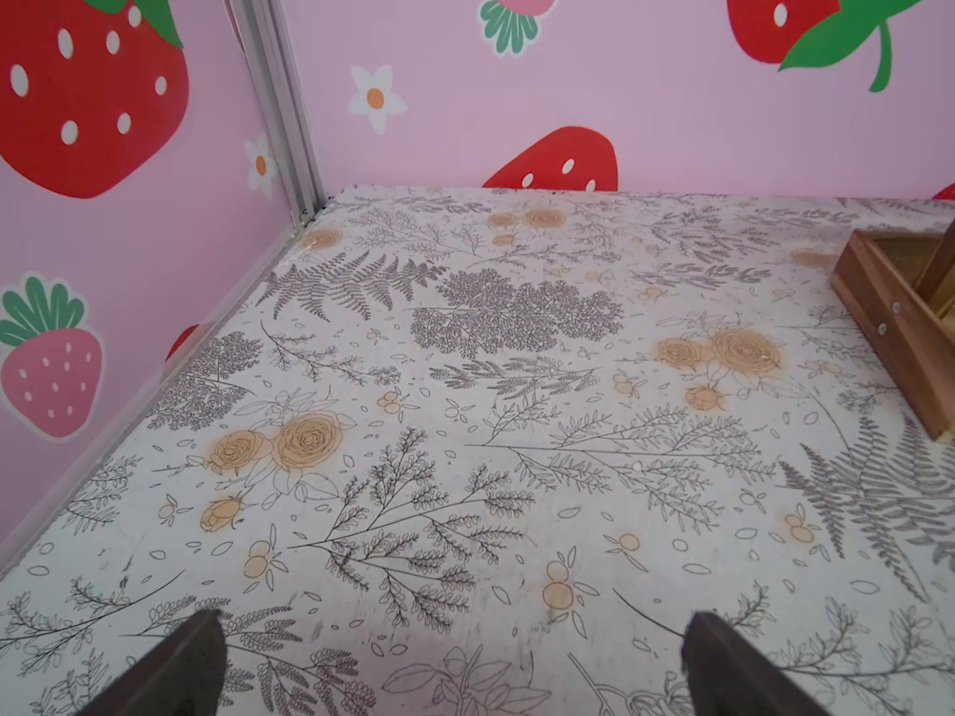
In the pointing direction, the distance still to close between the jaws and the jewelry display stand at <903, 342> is 172 millimetres.
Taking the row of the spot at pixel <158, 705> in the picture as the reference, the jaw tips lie above it.
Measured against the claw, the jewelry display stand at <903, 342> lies right.
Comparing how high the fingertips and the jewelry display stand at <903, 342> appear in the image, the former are lower.
